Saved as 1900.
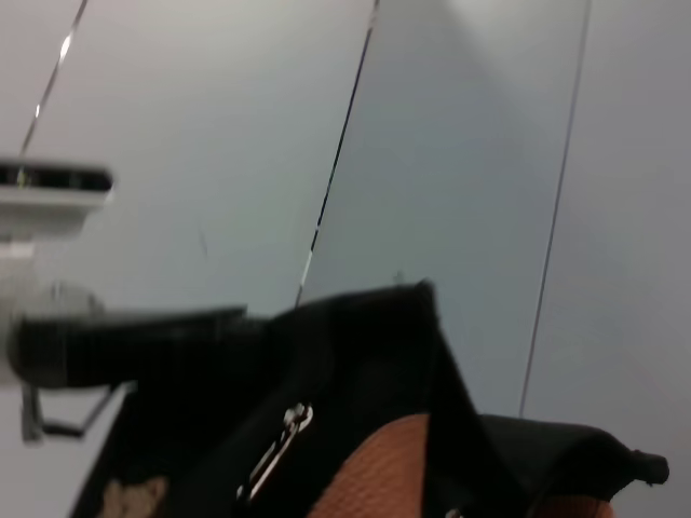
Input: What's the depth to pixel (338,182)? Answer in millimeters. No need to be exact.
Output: 975 mm.
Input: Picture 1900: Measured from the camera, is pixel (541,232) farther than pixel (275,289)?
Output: No.
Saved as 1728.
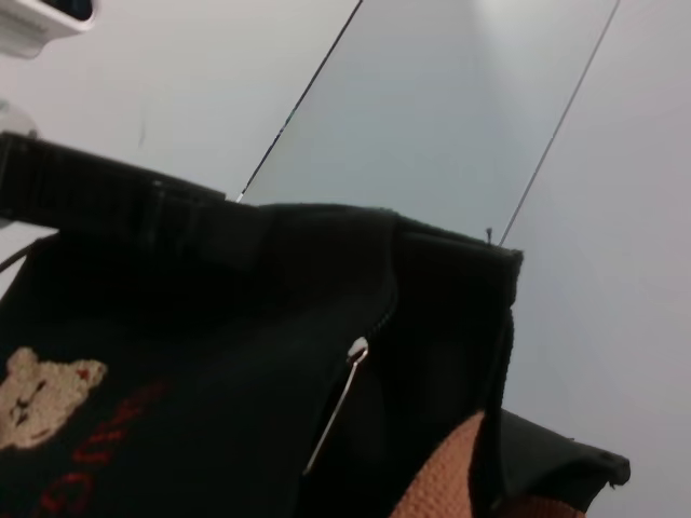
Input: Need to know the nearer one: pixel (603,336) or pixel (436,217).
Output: Pixel (603,336).
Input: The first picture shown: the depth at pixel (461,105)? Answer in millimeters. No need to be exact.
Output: 849 mm.
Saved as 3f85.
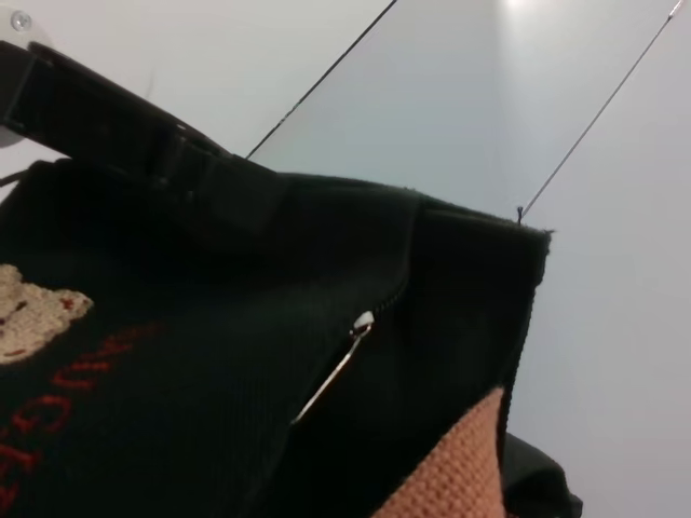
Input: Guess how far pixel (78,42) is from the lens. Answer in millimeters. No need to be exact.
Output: 714 mm.
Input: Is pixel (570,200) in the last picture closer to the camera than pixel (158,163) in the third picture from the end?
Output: Yes.
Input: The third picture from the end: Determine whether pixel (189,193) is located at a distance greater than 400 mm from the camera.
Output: Yes.
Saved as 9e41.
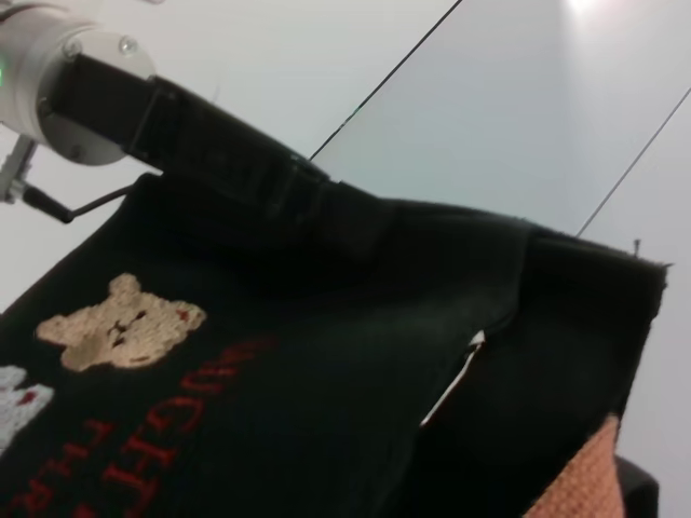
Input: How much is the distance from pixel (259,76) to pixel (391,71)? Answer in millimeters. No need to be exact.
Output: 211 mm.
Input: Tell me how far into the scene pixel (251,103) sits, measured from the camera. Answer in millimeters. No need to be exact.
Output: 831 mm.
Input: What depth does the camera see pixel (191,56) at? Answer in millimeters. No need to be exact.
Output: 766 mm.
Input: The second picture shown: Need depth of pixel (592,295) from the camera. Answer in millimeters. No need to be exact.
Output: 608 mm.
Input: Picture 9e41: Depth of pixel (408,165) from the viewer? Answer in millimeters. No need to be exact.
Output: 831 mm.
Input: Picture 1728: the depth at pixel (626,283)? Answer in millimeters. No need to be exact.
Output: 598 mm.
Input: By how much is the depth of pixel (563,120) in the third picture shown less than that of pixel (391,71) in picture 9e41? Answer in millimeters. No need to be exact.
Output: 188 mm.
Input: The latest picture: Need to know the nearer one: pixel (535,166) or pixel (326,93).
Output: Pixel (535,166).
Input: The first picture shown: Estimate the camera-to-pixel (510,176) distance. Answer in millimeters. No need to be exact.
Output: 757 mm.
